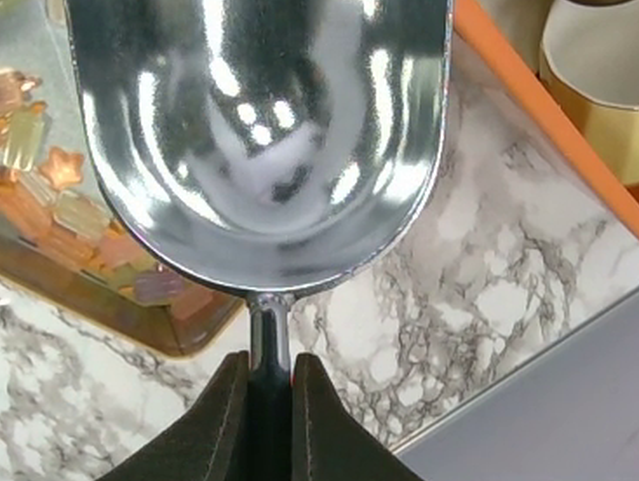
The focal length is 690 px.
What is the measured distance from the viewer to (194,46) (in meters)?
0.104

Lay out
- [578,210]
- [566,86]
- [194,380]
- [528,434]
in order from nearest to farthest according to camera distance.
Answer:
1. [566,86]
2. [194,380]
3. [578,210]
4. [528,434]

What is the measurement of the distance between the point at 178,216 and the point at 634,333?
57.4 centimetres

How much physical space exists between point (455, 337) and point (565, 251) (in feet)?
0.342

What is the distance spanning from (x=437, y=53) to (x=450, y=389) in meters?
0.464

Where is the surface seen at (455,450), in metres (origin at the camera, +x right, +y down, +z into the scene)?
(0.114, 0.177, 0.569)

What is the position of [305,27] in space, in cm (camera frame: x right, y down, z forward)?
(-0.2, -3.2, 10.5)

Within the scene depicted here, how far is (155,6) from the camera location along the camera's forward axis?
0.102m

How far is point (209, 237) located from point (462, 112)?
0.334 m

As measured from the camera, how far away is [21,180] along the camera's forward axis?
1.072ft

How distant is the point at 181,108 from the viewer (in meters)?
0.108

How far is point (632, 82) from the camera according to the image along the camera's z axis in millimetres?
318

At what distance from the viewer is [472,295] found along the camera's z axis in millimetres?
502

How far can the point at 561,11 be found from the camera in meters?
0.337

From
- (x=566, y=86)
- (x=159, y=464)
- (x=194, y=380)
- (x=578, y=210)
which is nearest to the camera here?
(x=159, y=464)

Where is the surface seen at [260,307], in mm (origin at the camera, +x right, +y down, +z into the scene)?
(-11, 12, 122)

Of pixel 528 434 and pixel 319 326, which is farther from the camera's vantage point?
pixel 528 434

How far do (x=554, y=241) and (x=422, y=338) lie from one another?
121 millimetres

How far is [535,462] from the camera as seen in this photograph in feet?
1.794

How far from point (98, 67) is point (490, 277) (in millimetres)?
428

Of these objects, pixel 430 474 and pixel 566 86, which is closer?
pixel 566 86

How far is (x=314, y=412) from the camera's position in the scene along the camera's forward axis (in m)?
0.105

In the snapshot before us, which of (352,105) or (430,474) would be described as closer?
(352,105)
